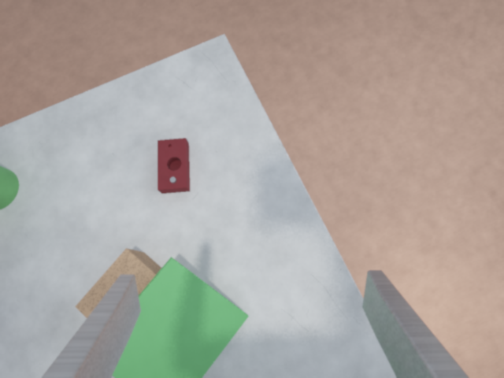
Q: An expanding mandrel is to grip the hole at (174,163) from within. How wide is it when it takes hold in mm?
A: 21 millimetres
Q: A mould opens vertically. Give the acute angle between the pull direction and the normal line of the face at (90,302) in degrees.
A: 0°
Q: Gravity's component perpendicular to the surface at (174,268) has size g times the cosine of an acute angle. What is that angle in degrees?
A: 31°
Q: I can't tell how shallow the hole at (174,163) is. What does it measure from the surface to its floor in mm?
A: 14 millimetres
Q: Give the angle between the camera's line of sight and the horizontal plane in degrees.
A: 75°
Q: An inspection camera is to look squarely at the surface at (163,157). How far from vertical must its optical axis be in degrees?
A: 1°
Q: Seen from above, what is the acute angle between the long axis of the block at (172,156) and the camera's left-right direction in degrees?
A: 86°
